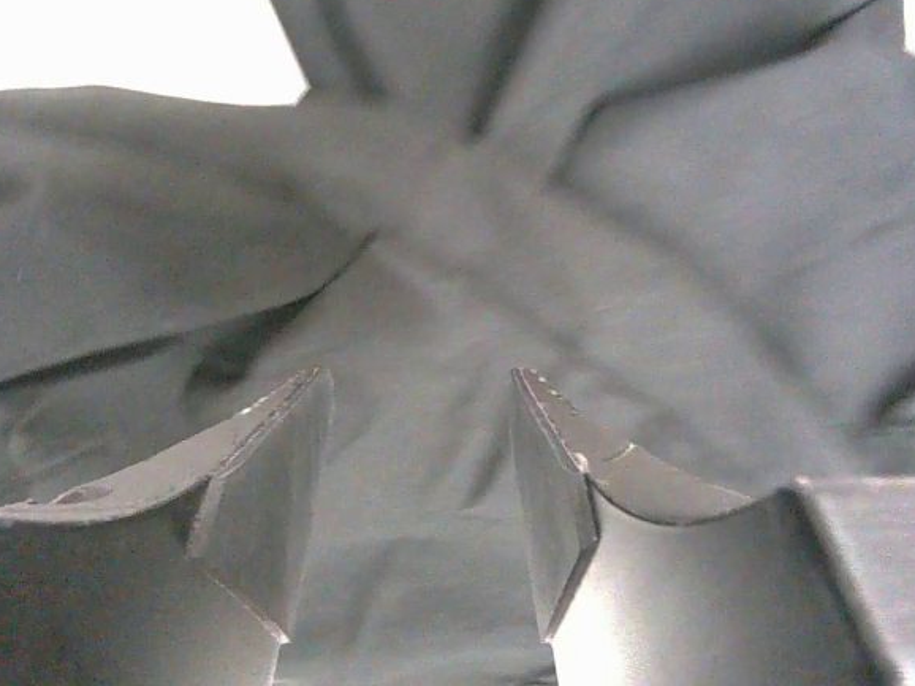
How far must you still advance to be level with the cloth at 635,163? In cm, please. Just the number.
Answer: 10.1
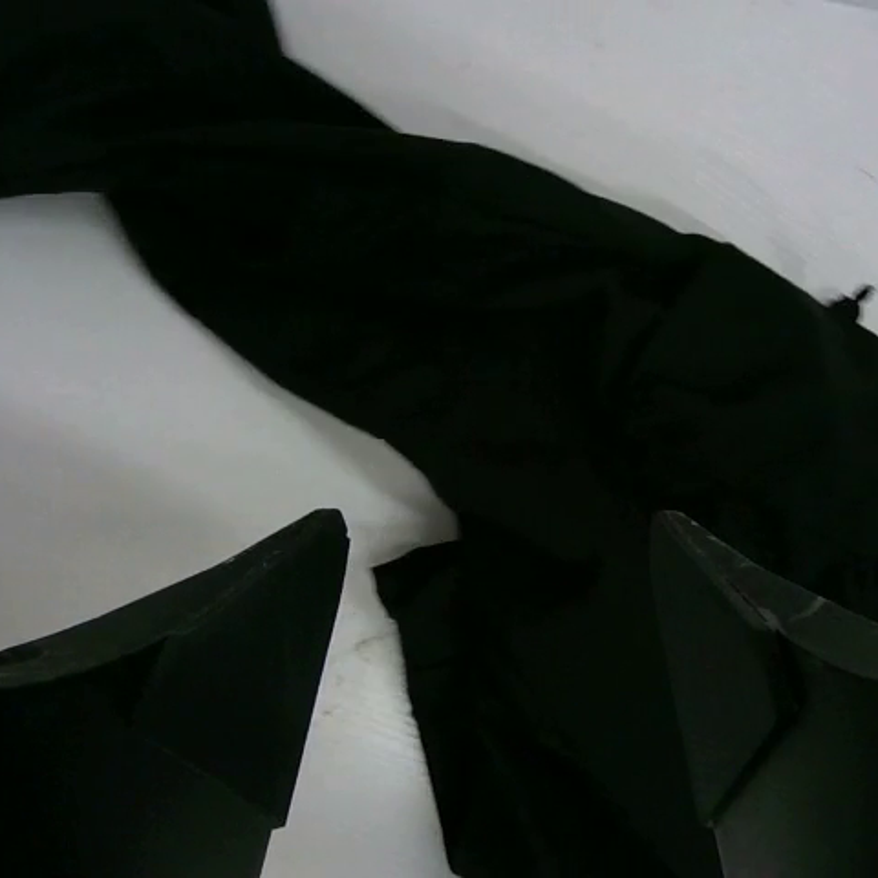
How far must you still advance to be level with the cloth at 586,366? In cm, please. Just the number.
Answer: 13.7
